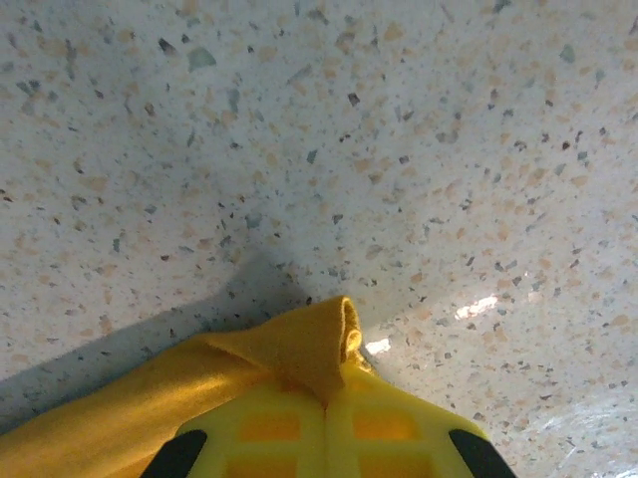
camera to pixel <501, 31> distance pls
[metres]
0.076

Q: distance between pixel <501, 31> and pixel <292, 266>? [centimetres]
6.7

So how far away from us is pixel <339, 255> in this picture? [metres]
0.094

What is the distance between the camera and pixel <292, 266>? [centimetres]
9.5

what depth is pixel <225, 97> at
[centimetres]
8.0

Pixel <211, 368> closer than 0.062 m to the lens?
No.

